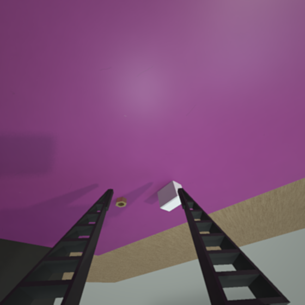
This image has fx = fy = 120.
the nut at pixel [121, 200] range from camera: 19.6 centimeters
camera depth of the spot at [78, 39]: 8.4 centimeters
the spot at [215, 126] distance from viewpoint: 14.0 centimeters
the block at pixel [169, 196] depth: 17.8 centimeters
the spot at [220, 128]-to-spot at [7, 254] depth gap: 19.9 centimeters
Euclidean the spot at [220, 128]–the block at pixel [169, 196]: 11.3 centimeters
